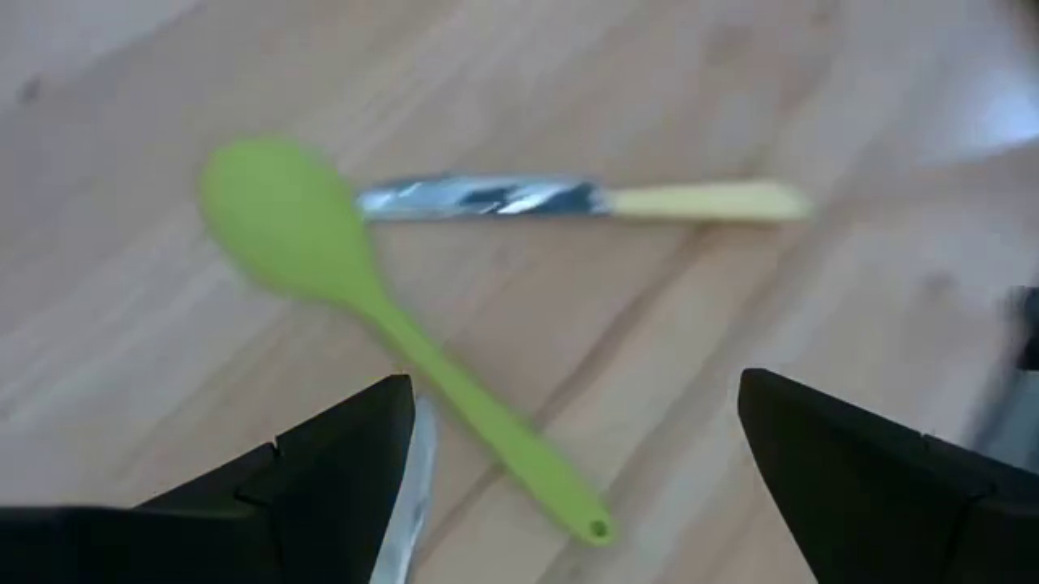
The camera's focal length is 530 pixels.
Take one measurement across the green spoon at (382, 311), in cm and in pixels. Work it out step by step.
Real span ≈ 20.2 cm
Edge pixels: (221, 150), (611, 540)
Apparent span = sqrt((611 - 221)^2 + (540 - 150)^2) = 552 px
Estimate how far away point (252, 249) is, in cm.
16.9
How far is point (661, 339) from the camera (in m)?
0.234
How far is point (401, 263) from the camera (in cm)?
19.1
